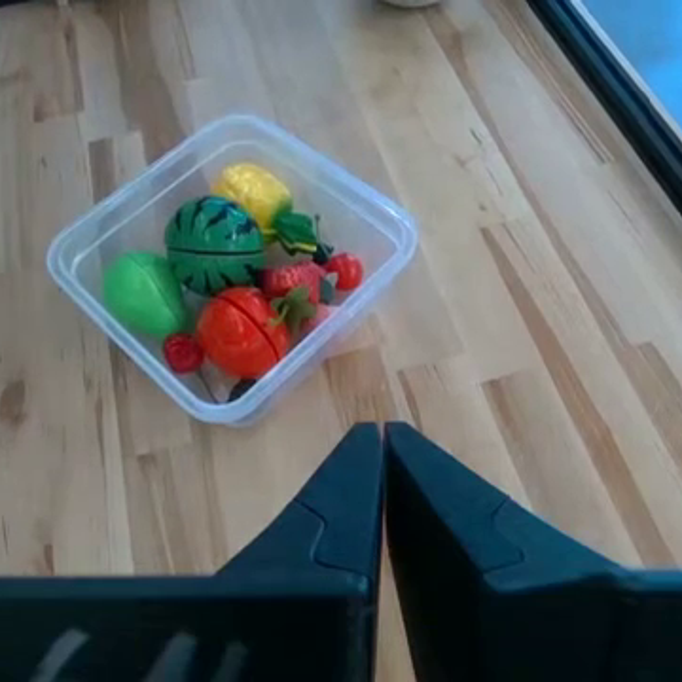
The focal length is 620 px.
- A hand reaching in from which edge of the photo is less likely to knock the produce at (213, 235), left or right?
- Right
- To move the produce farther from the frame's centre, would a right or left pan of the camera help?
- Right
